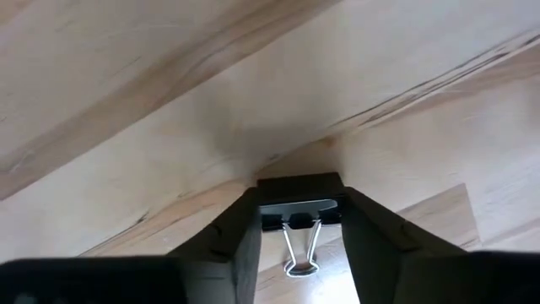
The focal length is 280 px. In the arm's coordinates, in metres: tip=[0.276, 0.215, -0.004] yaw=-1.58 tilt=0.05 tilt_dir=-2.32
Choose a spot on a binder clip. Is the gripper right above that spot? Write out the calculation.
Binder clip: at (299, 221)
Spot straight below the gripper: (302, 199)
Gap right in the picture ≈ -0.002 m
Gap up in the picture ≈ -0.007 m
Picture right, in the arm's axes = (cos(yaw), sin(yaw)) = (cos(-1.58), sin(-1.58)) = (-0.009, -1.000)
Picture up, in the arm's axes = (-sin(yaw), cos(yaw)) = (1.000, -0.009)
Move = gap right × picture right + gap up × picture up = -0.002 × (-0.009, -1.000) + (-0.007) × (1.000, -0.009) = (-0.007, 0.002) m
Target = tip + move = (0.276, 0.215) + (-0.007, 0.002) = (0.269, 0.217) m
Length of the move = √((-0.007)² + 0.002²) = 0.007 m
Lined up (within 0.02 m)? 0.007 < 0.02, so yes
